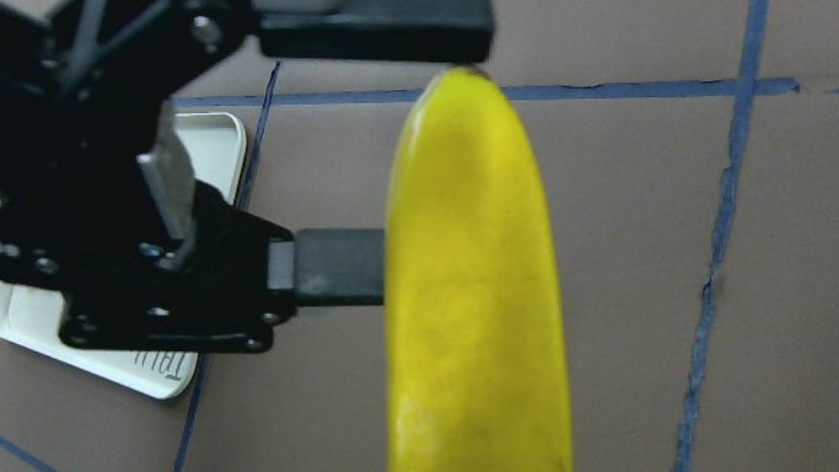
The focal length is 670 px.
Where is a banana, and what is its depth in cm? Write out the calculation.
Location: (479, 434)
Opposite edges: (387, 337), (563, 334)
Span in the image = √((563 - 387)² + (337 - 334)²) = 176 px
True span ≈ 3.4 cm
Distance from the camera = focal length · true span / span in the image = 670 · 3.4 / 176 = 12.9 cm
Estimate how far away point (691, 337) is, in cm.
36.9
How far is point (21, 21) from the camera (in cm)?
14.4
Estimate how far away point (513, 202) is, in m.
0.13
